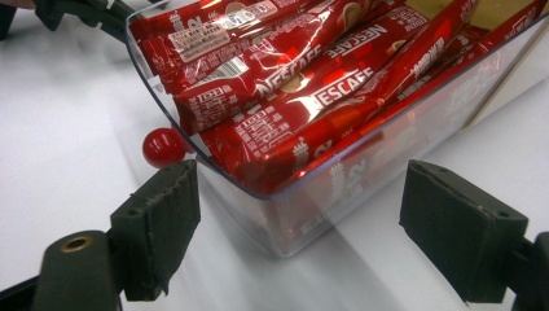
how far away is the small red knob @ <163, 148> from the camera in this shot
111 mm.

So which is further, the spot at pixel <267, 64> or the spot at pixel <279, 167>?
The spot at pixel <267, 64>.

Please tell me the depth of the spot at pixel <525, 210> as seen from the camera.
141 mm.

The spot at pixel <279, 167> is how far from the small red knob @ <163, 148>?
54 mm.

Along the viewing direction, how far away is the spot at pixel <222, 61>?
131 mm.

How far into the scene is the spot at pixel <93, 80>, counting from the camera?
194 mm.

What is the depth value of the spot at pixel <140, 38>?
125 mm.

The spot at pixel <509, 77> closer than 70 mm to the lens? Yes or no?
No.

